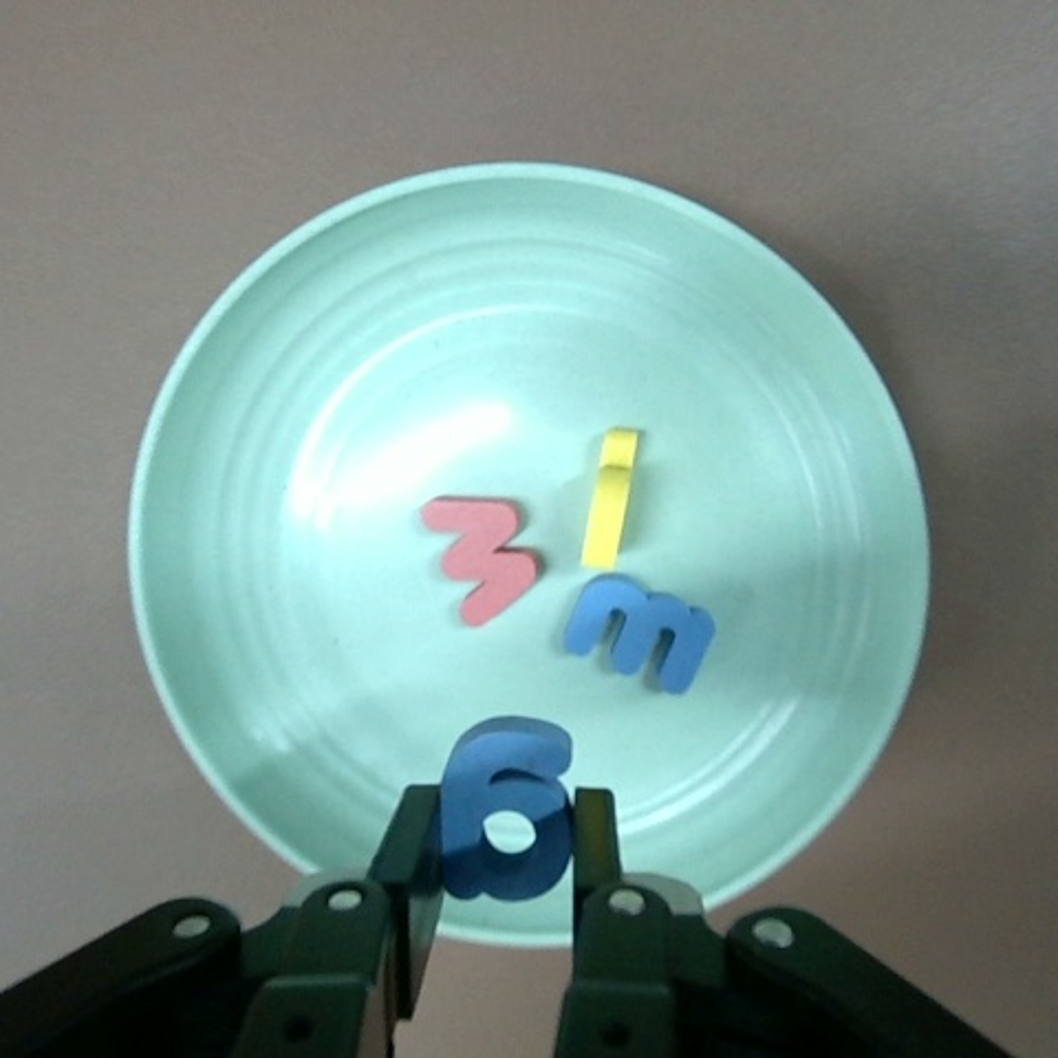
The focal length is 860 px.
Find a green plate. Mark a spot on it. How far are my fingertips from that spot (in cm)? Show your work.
Where the fingertips would meet: pixel (506, 861), depth ~ 16.4 cm
Green plate: pixel (452, 331), depth ~ 22.2 cm
Ahead = object depth - fingertip depth = 22.2 - 16.4 = 5.8 cm
Right of the fingertips ~ -1.7 cm
Down from the fingertips ~ -11.6 cm
Straight-line distance = sqrt(ahead**2 + right**2 + down**2) = sqrt(5.8**2 + (-1.7)**2 + (-11.6)**2) = 13.1 cm
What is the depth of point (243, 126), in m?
0.222
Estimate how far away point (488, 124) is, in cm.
21.7
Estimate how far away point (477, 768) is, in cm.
14.8
